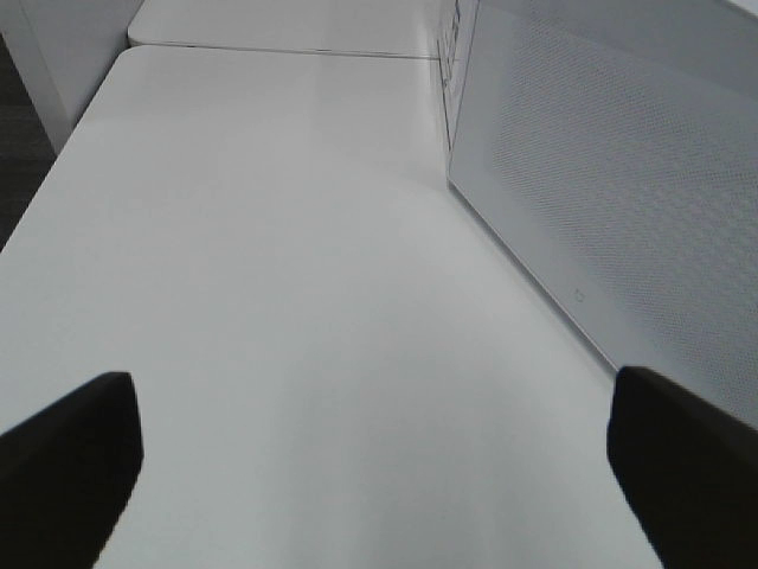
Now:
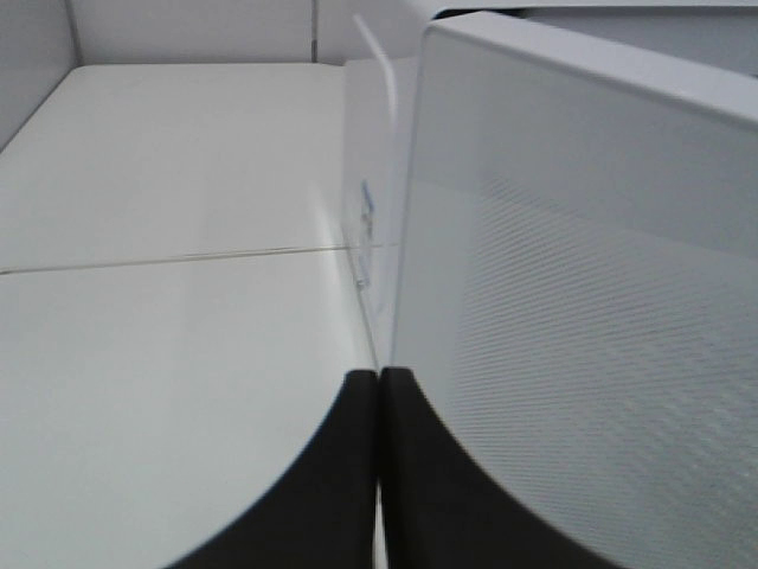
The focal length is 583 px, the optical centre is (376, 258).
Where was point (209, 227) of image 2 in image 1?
[333, 32]
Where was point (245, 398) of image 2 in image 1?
[357, 148]
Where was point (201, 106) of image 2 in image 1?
out of view
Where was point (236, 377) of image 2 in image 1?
[351, 135]
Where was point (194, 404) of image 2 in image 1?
[324, 147]
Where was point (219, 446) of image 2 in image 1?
[340, 171]
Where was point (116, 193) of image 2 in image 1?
out of view
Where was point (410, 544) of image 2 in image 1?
on the gripper
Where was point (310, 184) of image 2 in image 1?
[415, 5]
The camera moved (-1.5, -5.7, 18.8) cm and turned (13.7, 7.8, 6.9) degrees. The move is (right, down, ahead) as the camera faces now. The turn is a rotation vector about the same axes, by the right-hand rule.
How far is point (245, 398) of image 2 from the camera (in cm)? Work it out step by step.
Match in image 1: (357, 148)
Lens distortion: small
With the camera's turn undone = (357, 148) rotated by (-13.7, -7.8, -6.9) degrees = (273, 296)
Disparity in y = 296 - 398 = -102 px
Pixels from centre = 296 - 258 = 38 px
Depth = (focal length * move down - pixels from centre * move ahead) / disparity = (583 * (-5.7) - 38 * 18.8) / (-102) = (-3323.1 - 714.4) / (-102) = -4037.5 / (-102) = 39.6 cm
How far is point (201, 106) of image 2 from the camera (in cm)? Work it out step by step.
Match in image 1: out of view, so can't triangulate
Depth by eye: about 85.1 cm
